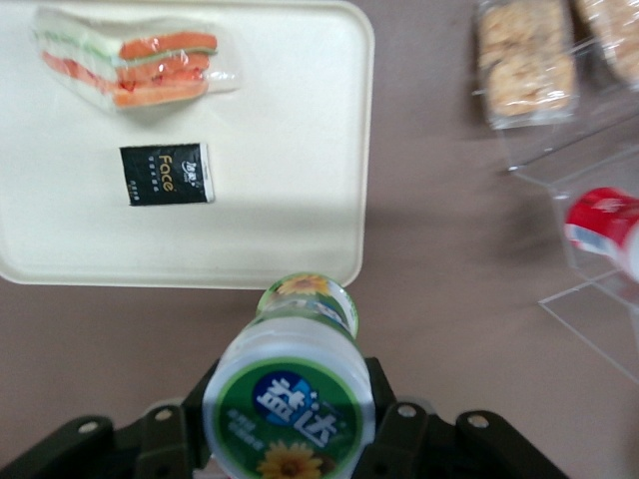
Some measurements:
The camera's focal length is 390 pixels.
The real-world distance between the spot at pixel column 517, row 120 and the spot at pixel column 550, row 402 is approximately 35 centimetres.
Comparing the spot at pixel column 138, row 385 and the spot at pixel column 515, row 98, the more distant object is the spot at pixel column 138, row 385.
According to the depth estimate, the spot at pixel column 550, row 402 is 46 centimetres from the camera.
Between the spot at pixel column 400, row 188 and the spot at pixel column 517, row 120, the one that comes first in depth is the spot at pixel column 517, row 120.
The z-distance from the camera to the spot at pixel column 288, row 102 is 35 centimetres.
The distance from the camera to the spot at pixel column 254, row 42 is 34 centimetres.
